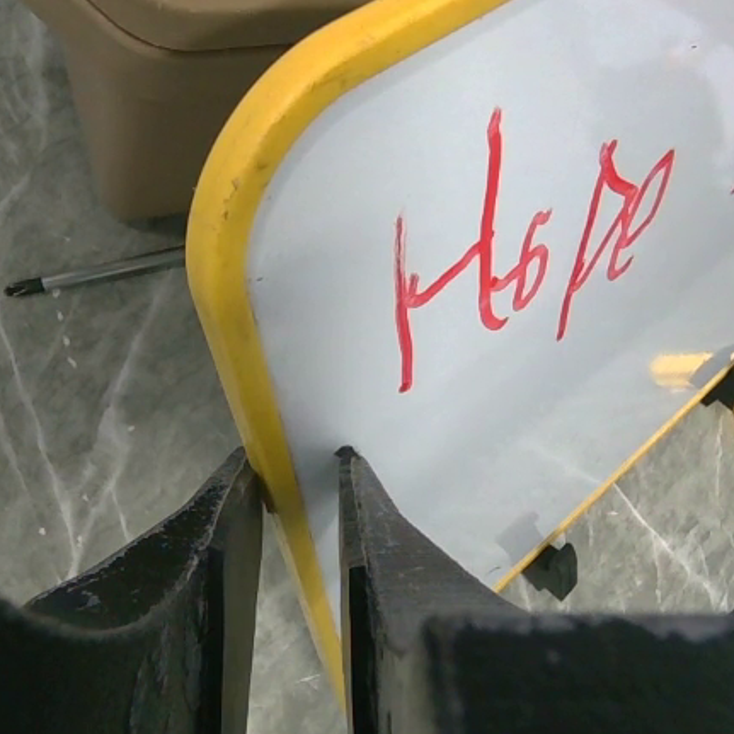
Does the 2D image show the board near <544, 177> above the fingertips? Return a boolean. true
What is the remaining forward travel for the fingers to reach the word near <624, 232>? 53 millimetres
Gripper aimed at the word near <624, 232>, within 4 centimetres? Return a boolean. false
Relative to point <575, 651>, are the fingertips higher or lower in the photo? higher
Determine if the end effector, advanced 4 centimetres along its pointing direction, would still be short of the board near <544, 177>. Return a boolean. false
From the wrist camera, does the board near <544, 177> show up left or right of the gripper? right
